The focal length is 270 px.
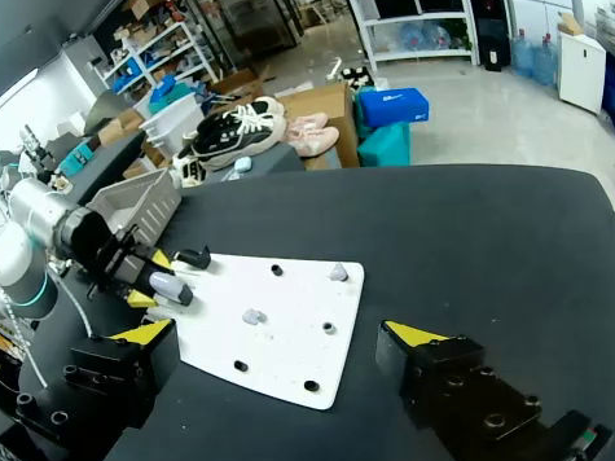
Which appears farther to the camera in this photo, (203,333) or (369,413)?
(203,333)

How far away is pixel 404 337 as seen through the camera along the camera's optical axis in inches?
3.39

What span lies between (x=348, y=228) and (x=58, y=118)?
5.226 meters

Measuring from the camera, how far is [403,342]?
8.3 cm

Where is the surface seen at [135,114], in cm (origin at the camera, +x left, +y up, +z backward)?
(152.1, 104.8, -193.3)

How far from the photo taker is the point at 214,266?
36.6cm

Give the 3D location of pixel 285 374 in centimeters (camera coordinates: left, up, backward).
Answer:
(1.9, -14.1, -24.0)

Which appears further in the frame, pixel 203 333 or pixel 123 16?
pixel 123 16

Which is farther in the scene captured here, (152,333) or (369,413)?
(369,413)

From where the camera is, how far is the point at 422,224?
1.015 feet

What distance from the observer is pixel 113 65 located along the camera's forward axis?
335.7cm

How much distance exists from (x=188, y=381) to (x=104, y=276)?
0.597ft

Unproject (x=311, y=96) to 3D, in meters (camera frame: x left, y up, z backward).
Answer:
(-0.031, 0.668, -1.250)

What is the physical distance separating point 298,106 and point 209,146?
61.4 centimetres

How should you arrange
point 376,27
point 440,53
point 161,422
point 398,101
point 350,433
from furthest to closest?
point 376,27, point 440,53, point 398,101, point 161,422, point 350,433

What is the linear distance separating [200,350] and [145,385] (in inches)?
9.92

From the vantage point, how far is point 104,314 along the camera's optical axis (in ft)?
1.274

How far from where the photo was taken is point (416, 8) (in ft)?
6.082

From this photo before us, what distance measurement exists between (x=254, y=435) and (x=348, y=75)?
1.739m

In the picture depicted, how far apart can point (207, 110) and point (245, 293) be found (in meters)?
2.712

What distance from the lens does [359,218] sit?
34.9 cm

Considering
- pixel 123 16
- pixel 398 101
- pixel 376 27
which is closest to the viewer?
pixel 398 101

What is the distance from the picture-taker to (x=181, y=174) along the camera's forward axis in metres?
0.936
